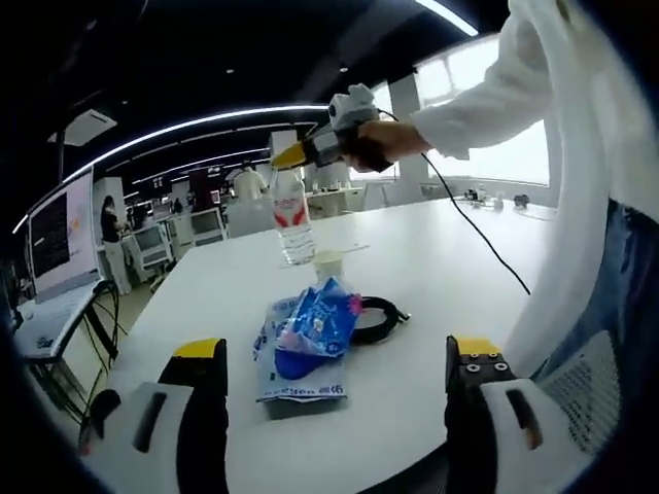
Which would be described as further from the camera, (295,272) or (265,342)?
(295,272)

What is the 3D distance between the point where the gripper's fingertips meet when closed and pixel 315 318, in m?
0.18

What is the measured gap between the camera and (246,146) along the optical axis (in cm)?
547.7

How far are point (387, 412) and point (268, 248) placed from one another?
29.39 inches

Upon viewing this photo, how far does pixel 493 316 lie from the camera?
284mm

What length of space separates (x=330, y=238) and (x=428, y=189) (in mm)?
1896

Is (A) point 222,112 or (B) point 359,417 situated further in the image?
(A) point 222,112

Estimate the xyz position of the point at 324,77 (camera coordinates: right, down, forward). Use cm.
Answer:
(-20.1, -287.4, 292.6)

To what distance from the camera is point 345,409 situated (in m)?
0.19

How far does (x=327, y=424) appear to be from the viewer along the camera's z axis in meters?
0.17

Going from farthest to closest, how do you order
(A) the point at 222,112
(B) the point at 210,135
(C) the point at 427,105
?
(B) the point at 210,135 > (A) the point at 222,112 > (C) the point at 427,105

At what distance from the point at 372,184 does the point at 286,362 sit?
2.05m

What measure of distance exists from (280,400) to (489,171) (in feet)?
8.99

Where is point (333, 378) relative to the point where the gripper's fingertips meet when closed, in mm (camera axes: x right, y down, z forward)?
(-2, 112, 104)

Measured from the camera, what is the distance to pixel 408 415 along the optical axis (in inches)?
6.66

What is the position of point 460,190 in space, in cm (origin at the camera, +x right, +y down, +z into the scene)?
(156.6, -67.7, 236.0)

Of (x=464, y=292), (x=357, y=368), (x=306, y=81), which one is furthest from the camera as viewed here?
(x=306, y=81)

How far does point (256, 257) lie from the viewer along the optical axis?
741mm

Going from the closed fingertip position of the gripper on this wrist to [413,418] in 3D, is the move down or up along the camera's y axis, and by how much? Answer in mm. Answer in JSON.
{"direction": "down", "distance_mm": 133}

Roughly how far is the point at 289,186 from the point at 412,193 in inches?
66.65

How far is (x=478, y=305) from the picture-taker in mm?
325

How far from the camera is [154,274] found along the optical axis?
89.73 inches

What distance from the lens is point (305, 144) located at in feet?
0.92

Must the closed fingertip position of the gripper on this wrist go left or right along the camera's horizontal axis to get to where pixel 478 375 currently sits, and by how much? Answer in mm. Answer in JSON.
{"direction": "right", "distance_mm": 56}

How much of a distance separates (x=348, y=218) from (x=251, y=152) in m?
5.77

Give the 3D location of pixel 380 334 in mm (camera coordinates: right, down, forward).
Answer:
(65, 133, 295)

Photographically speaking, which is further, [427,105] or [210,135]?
[210,135]
